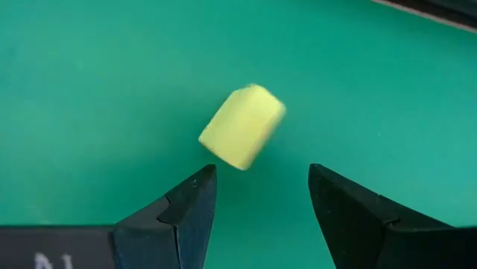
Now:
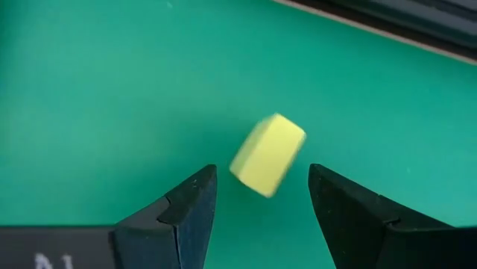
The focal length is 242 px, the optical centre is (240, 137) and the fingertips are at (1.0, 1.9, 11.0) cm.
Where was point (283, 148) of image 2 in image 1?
[259, 120]
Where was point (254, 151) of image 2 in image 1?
[227, 122]
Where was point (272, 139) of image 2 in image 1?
[247, 110]
